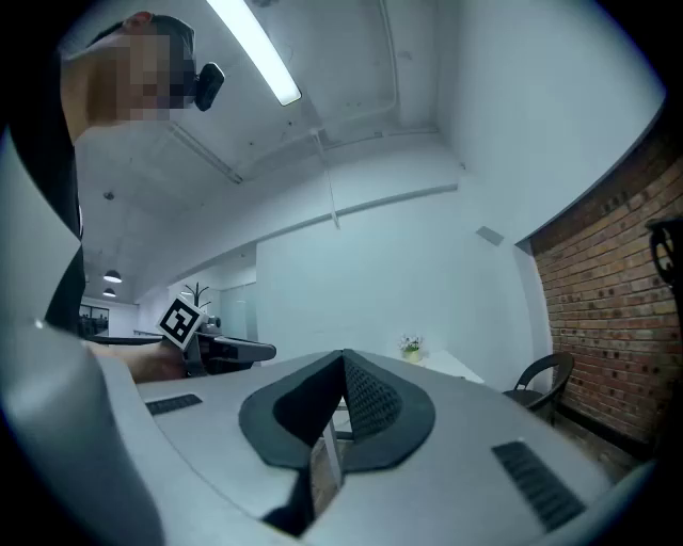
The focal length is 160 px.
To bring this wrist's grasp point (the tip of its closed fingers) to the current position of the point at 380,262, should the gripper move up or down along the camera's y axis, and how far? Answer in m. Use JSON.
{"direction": "up", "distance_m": 0.136}

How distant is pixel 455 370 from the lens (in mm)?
687

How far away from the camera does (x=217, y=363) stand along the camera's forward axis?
0.671 ft

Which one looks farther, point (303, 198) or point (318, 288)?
point (303, 198)

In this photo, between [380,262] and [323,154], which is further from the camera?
[323,154]

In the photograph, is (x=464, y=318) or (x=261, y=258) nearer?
(x=464, y=318)

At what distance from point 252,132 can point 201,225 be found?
1.941 metres

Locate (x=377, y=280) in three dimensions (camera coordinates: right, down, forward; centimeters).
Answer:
(28.0, 7.1, 133.7)

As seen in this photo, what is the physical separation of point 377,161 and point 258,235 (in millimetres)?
1611

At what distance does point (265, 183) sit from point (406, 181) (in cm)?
187.6

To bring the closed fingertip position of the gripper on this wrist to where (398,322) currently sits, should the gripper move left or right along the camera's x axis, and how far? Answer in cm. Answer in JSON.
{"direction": "right", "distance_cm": 44.0}

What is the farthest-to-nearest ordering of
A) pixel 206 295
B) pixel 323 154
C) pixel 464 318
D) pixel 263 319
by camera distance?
pixel 206 295 → pixel 323 154 → pixel 263 319 → pixel 464 318

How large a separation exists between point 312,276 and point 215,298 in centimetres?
408.8

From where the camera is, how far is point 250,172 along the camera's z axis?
214.2 cm

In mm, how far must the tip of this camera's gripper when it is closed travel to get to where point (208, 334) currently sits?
240

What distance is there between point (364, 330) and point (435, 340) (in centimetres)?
57.4

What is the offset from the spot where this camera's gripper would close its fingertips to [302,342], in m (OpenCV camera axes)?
(-0.376, 0.599, 1.294)

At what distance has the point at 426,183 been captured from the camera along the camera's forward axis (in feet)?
4.388

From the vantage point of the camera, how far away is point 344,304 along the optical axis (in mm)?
1372

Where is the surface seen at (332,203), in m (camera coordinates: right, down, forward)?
(-0.118, -0.713, 1.575)

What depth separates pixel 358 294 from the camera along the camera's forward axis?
1.358 meters

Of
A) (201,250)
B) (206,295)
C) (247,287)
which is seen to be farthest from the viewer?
(206,295)

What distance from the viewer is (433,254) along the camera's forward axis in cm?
124.8

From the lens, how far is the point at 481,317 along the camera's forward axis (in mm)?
1023

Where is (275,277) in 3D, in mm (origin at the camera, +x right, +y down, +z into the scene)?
(-727, 56, 1646)

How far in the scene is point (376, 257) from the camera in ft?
4.547

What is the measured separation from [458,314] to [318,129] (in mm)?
2296
